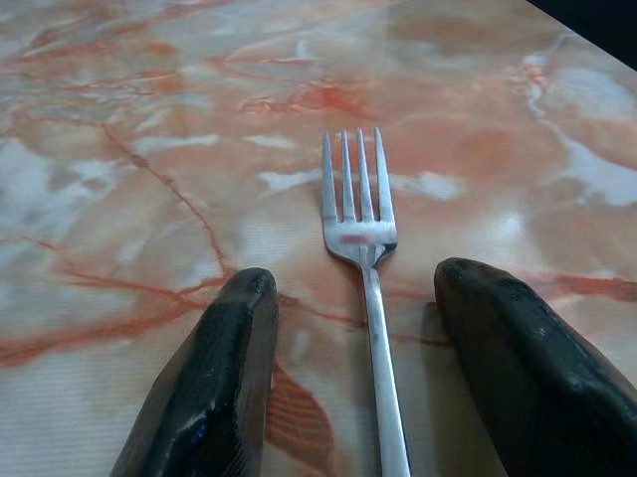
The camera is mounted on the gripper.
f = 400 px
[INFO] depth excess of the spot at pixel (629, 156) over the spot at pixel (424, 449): 7 cm
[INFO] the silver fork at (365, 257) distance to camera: 12 cm
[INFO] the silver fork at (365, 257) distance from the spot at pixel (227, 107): 12 cm
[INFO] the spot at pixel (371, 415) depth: 9 cm
